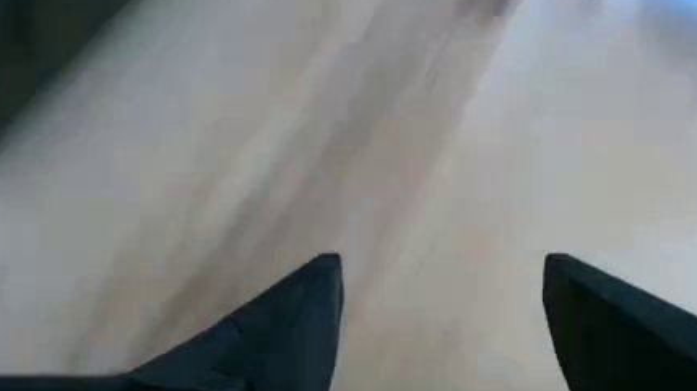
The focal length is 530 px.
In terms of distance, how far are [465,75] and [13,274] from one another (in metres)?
0.126

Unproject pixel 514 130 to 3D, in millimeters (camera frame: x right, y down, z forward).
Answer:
(52, -20, 162)

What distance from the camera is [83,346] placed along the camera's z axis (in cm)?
10.4

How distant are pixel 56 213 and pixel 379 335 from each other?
75mm

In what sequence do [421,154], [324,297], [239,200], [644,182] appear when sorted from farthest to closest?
[644,182]
[421,154]
[239,200]
[324,297]

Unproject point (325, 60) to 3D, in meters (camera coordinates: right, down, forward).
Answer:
(-0.006, -0.036, 0.141)

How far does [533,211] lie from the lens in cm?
15.7

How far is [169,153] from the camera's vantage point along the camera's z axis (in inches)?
4.68

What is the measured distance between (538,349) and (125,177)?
0.377 ft

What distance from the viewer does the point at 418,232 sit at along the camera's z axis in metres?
0.139

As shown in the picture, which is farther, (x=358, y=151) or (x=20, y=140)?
(x=358, y=151)

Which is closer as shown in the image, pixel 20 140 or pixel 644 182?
pixel 20 140

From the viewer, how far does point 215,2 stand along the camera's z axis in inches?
5.20

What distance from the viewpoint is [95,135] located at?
114 millimetres

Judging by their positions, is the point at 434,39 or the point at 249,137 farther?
the point at 434,39

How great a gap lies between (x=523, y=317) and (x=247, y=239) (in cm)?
8.0

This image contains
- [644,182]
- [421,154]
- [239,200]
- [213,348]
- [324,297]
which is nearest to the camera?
[213,348]

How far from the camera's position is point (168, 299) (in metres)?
0.112

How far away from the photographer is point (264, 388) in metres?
0.070

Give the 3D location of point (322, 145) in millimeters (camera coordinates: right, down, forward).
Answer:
(-6, -13, 134)

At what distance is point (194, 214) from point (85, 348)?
3.3 centimetres

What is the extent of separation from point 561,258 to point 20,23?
0.394 ft

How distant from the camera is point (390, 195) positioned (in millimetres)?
139
